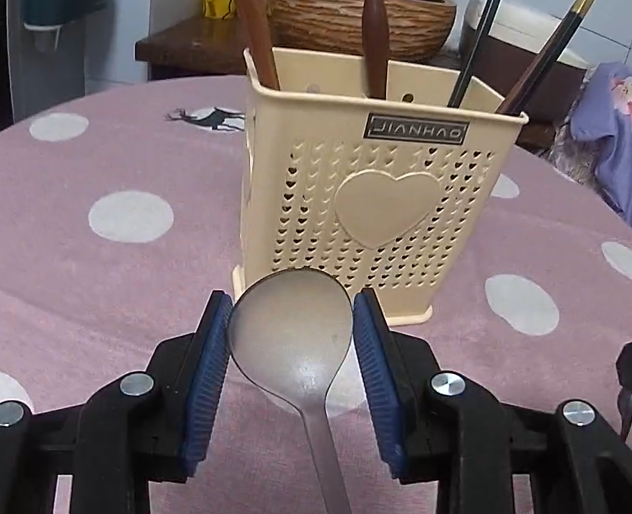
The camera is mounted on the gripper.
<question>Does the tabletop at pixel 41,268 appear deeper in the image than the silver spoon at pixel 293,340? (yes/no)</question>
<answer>yes</answer>
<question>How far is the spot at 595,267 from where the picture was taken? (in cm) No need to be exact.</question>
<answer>roughly 38 cm</answer>
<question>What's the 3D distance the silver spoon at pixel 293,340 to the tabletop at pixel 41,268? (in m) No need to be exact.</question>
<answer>roughly 0.23 m</answer>
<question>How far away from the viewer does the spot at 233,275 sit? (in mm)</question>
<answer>roughly 300 mm</answer>
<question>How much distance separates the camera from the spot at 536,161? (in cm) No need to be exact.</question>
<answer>roughly 55 cm</answer>
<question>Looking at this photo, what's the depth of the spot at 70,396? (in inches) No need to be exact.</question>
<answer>roughly 8 in</answer>
